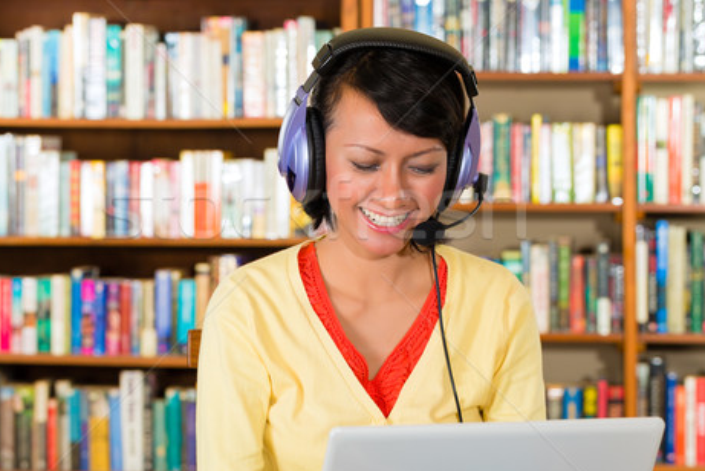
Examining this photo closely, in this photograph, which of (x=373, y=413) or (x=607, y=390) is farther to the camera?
(x=607, y=390)

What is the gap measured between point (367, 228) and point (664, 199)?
161cm

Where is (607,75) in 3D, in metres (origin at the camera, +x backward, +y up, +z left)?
(-2.61, 0.42, -0.67)

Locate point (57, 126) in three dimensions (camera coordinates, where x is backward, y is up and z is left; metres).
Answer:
(-2.64, 0.30, 0.80)

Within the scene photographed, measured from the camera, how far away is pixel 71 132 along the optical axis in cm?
285

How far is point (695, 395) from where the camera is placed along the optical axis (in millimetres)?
2676

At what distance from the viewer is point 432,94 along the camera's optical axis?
121cm

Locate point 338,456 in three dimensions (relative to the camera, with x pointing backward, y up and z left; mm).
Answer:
(-850, -189, 12)

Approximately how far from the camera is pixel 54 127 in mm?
2814

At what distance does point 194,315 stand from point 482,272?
1.45m

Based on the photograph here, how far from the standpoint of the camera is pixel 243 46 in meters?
2.61

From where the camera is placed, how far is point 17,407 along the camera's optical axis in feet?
8.73

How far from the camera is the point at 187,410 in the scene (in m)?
2.65

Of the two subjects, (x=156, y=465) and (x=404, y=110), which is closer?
(x=404, y=110)

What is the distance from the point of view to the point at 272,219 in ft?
8.62

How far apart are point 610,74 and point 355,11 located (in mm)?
692

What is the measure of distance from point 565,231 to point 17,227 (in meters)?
1.54

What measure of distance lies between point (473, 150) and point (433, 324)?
0.81 feet

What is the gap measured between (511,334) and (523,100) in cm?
166

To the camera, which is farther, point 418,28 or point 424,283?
point 418,28

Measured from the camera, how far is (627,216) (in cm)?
261
